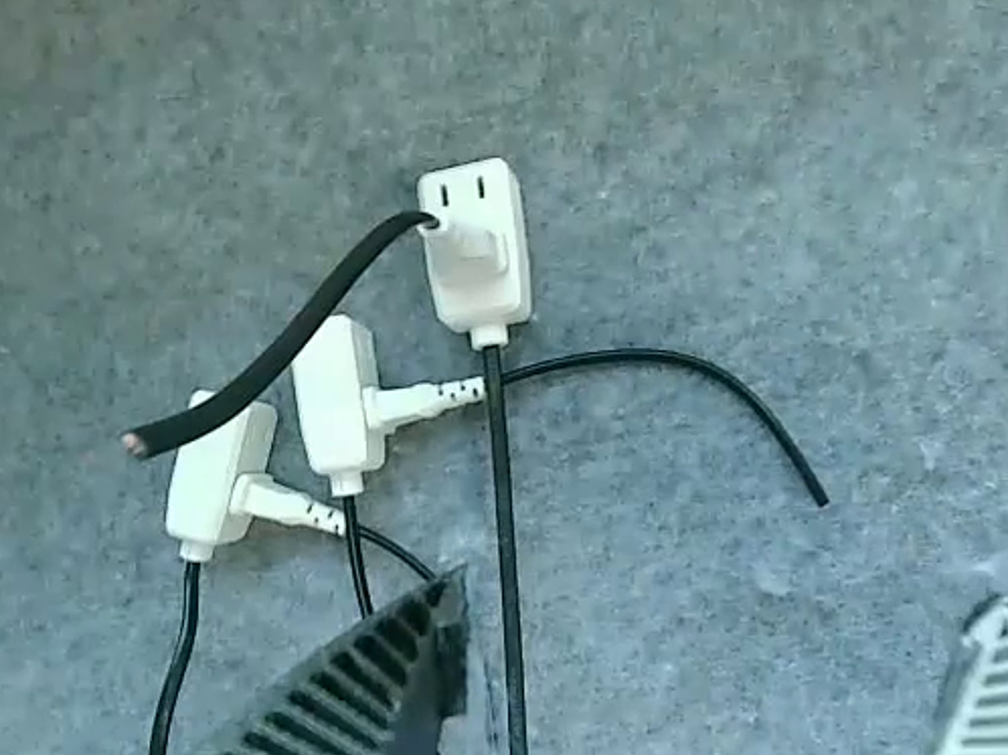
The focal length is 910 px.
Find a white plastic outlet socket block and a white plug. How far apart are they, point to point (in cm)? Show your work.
White plastic outlet socket block: pixel (478, 252), depth: about 27.3 cm
White plug: pixel (347, 411), depth: about 28.6 cm
Gap in the image plane: about 6.3 cm
Depth gap = 28.6 - 27.3 = 1.3 cm
Straight-line distance = sqrt(gap in the image plane^2 + depth gap^2) = sqrt(6.3^2 + 1.3^2) = 6.4 cm
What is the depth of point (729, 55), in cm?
28.4
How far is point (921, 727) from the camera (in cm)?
27.5
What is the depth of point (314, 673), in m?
0.106
